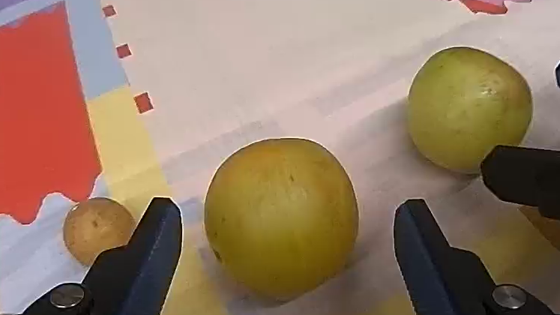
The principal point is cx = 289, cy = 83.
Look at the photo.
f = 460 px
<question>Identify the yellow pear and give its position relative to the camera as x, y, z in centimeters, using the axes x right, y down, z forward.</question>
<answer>(-0.2, 3.4, 12.3)</answer>
